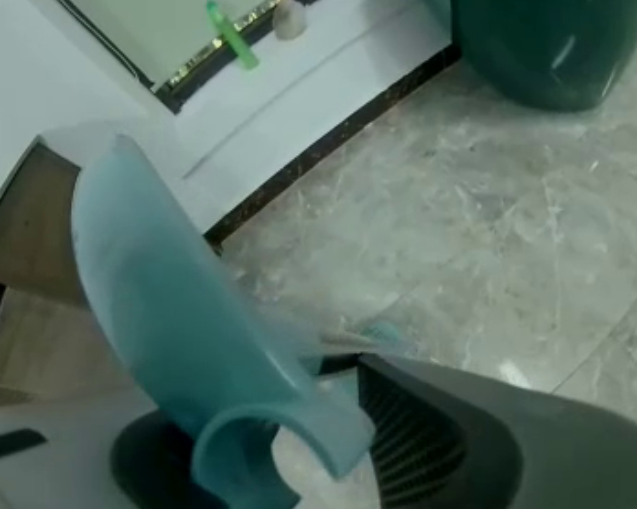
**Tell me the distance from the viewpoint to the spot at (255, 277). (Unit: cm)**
Approx. 98.5 cm.

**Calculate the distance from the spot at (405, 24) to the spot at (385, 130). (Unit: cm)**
Approx. 40.3 cm.

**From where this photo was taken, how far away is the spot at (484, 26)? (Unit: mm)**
Approx. 489 mm.

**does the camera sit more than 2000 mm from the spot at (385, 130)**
No.

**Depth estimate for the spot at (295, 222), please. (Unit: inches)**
Approx. 39.6 in.

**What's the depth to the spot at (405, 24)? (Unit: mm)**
Approx. 767 mm.

